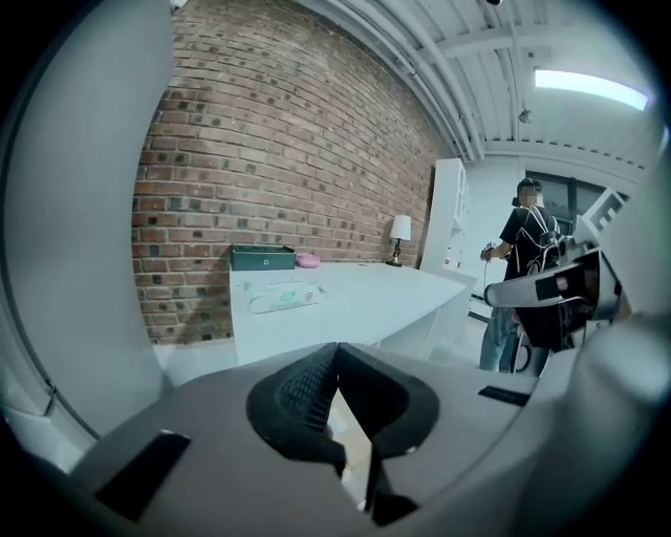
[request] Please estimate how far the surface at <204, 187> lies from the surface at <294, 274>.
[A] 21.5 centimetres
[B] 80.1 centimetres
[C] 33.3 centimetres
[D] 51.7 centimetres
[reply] [D] 51.7 centimetres
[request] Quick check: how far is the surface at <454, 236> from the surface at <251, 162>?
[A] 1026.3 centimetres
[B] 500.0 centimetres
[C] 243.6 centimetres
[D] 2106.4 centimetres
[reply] [C] 243.6 centimetres
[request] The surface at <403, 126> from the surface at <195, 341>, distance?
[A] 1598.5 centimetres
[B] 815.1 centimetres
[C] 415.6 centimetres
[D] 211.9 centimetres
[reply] [D] 211.9 centimetres
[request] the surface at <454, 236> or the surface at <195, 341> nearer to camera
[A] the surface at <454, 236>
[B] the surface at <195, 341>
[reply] [B] the surface at <195, 341>
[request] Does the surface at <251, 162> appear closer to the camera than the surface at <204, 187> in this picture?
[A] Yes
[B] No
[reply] [B] No
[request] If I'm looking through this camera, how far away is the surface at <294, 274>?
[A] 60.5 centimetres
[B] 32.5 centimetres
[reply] [A] 60.5 centimetres
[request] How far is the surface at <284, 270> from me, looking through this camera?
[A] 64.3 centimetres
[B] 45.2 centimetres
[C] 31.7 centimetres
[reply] [A] 64.3 centimetres
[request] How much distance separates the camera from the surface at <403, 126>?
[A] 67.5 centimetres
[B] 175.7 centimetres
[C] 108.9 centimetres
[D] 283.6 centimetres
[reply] [C] 108.9 centimetres
